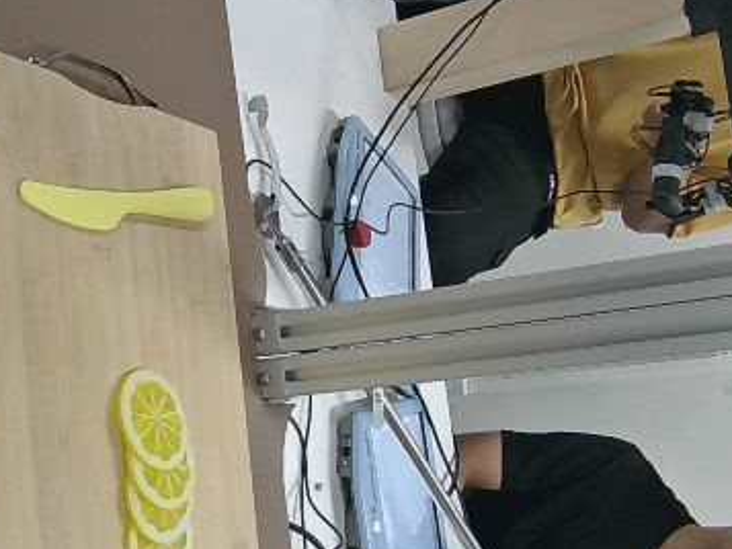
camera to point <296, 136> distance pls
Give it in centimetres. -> about 105.2 cm
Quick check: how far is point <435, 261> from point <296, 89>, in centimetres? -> about 48.7 cm
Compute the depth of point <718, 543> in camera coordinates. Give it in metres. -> about 1.418 m
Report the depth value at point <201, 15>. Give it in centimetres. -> about 70.2 cm
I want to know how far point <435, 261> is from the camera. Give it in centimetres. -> about 148.0 cm
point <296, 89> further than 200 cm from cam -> no
